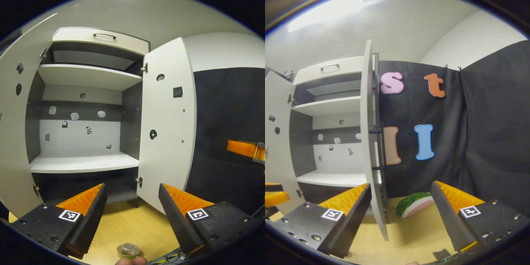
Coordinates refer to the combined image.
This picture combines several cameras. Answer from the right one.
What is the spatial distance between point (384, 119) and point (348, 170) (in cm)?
49.0

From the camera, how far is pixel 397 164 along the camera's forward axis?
0.880 meters

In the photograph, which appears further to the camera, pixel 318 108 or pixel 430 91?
pixel 430 91

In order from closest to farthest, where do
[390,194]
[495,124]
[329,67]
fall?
1. [329,67]
2. [495,124]
3. [390,194]

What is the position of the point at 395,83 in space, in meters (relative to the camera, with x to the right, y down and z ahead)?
(-0.017, -0.451, 0.873)

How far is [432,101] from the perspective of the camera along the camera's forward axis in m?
0.929

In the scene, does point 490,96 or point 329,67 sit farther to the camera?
point 490,96

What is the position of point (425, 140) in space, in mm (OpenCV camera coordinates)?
(224, 78, 915)

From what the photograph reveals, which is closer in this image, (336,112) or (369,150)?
(369,150)

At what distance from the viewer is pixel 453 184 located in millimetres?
956

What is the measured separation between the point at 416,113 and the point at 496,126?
645mm

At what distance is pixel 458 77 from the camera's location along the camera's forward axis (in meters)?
0.988

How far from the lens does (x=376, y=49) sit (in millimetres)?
1513

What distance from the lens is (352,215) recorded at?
0.226ft

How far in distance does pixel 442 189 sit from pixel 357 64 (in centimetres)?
67.5

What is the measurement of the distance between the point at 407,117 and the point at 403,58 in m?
1.822

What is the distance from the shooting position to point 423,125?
913mm

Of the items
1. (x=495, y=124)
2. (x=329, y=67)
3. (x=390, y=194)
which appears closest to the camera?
(x=329, y=67)

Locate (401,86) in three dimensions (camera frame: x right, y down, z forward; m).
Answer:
(0.036, -0.417, 0.882)

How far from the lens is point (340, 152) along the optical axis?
0.740m

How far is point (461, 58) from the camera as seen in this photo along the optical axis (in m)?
0.963

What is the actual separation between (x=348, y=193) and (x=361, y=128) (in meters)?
0.161

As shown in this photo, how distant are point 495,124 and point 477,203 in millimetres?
899
